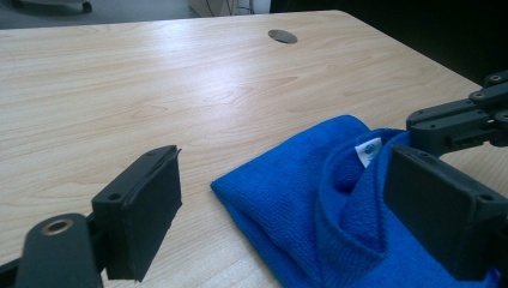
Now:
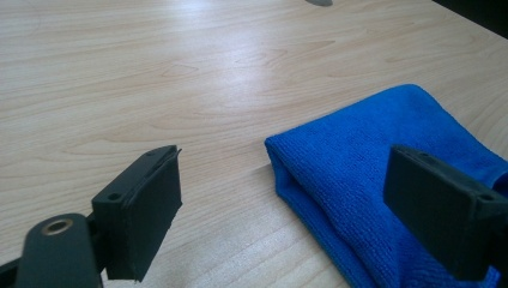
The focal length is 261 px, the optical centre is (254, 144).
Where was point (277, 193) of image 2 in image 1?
[235, 228]
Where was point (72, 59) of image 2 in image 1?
[45, 103]
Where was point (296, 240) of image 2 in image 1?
[252, 271]
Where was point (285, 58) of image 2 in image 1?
[250, 95]
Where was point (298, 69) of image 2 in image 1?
[262, 105]
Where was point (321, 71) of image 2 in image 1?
[283, 106]
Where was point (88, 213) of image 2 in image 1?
hidden
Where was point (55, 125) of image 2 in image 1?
[25, 170]
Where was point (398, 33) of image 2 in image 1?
[356, 67]
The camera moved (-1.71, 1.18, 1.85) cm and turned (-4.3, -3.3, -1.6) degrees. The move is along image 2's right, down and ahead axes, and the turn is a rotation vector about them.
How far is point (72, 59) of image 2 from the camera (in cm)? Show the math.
Match in image 1: (45, 103)
Lens distortion: small
Without the rotation = (45, 103) rotated by (4.3, 3.3, 1.6) degrees = (67, 79)
Parallax in y = 79 - 59 = 20 px
Pixels from centre = 79 - 144 = -65 px
Depth = (focal length * move down - pixels from centre * move ahead) / parallax = (261 * 1.18 - (-65) * 1.85) / 20 = (307.98 - (-120.25)) / 20 = 428.23 / 20 = 21.4 cm
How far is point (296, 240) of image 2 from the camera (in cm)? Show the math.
Match in image 1: (252, 271)
Lens distortion: small
Without the rotation = (252, 271) rotated by (4.3, 3.3, 1.6) degrees = (264, 248)
Parallax in x = 264 - 296 = -32 px
Pixels from centre = 264 - 254 = 10 px
Depth = (focal length * move right - pixels from centre * move ahead) / parallax = (261 * (-1.71) - 10 * 1.85) / (-32) = (-446.31 - 18.5) / (-32) = -464.81 / (-32) = 14.5 cm
